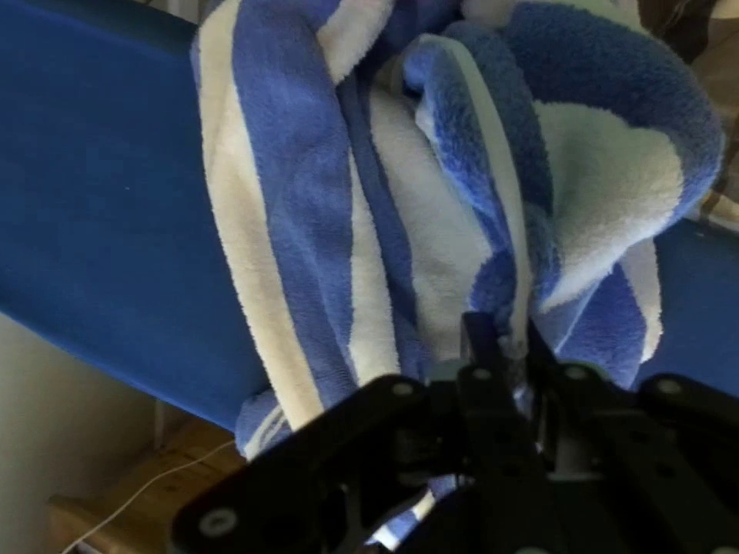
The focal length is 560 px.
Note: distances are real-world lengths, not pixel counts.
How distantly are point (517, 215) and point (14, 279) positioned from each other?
1.978 feet

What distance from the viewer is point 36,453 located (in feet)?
5.109

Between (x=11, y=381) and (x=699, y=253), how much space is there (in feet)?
5.077

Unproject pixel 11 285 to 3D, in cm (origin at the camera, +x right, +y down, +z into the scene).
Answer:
(-37.2, 0.9, 60.9)

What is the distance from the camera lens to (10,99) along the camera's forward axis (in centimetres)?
51.0

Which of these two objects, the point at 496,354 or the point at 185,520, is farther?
the point at 496,354

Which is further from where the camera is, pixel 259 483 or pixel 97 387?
pixel 97 387

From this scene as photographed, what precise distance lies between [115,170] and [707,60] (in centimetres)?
47.9

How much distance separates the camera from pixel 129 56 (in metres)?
0.435

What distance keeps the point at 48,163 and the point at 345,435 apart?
20.38 inches

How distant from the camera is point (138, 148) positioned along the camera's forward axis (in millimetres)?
466

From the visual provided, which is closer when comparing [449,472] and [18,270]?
[449,472]

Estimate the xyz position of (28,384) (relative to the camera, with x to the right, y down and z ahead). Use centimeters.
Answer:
(-85.4, 27.0, 146.5)

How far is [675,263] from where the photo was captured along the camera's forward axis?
328 mm

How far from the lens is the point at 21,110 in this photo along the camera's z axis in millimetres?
509

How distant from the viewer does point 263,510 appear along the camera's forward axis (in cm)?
8.7

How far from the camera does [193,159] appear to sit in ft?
1.463

